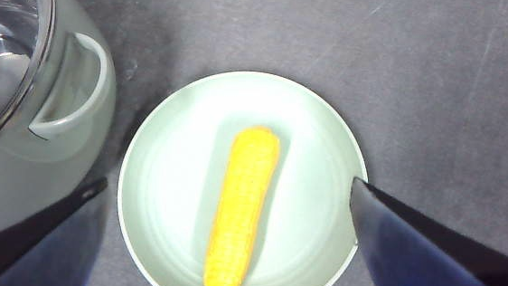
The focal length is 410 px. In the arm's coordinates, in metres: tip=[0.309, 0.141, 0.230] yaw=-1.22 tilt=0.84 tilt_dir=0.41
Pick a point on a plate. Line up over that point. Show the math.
Plate: at (162, 166)
Spot straight below the gripper: (242, 258)
Gap right in the picture ≈ -0.072 m
Gap up in the picture ≈ 0.080 m
Picture right, in the arm's axes = (cos(yaw), sin(yaw)) = (cos(-1.22), sin(-1.22)) = (0.344, -0.939)
Picture up, in the arm's axes = (-sin(yaw), cos(yaw)) = (0.939, 0.344)
Move = gap right · picture right + gap up · picture up = -0.072 · (0.344, -0.939) + 0.080 · (0.939, 0.344) = (0.050, 0.095) m
New position = tip + move = (0.309, 0.141) + (0.050, 0.095) = (0.359, 0.236) m
Distance to move = √(0.050² + 0.095²) = 0.107 m
Lined up before moving (within 0.02 m)? 0.107 ≥ 0.02, so no
